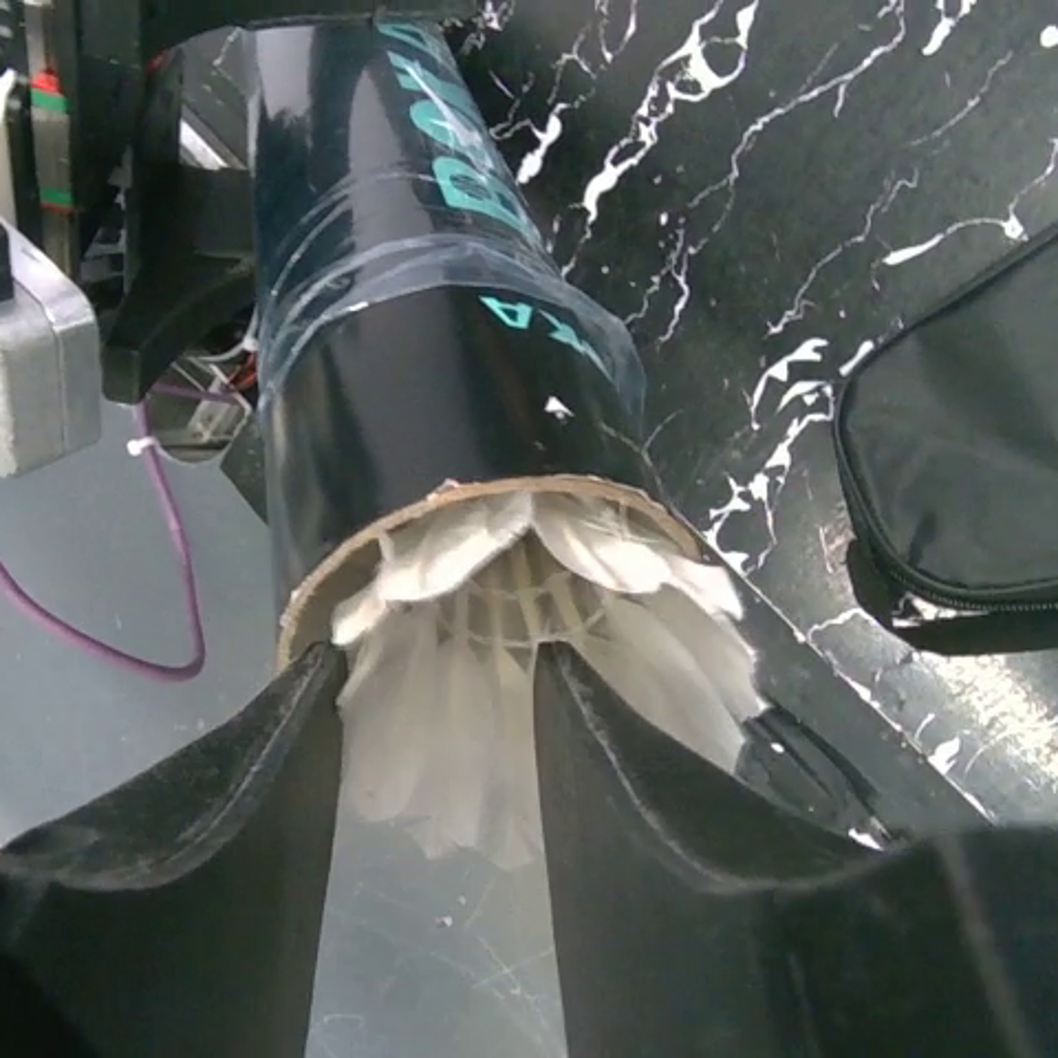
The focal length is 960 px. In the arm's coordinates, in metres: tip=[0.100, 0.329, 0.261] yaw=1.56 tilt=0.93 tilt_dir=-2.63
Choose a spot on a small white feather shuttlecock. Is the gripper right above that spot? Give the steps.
Small white feather shuttlecock: pixel (521, 571)
Spot straight below the gripper: (479, 652)
Offset right in the picture ≈ 0.004 m
Offset up in the picture ≈ 0.013 m
Picture right, in the arm's axes = (cos(yaw), sin(yaw)) = (cos(1.56), sin(1.56)) = (0.011, 1.000)
Picture up, in the arm's axes = (-sin(yaw), cos(yaw)) = (-1.000, 0.011)
Move = offset right * picture right + offset up * picture up = 0.004 * (0.011, 1.000) + 0.013 * (-1.000, 0.011) = (-0.013, 0.004) m
Goal = tip + move = (0.100, 0.329) + (-0.013, 0.004) = (0.087, 0.333) m
Length of the move = sqrt((-0.013)^2 + 0.004^2) = 0.014 m
Lined up (within 0.02 m)? 0.014 < 0.02, so yes
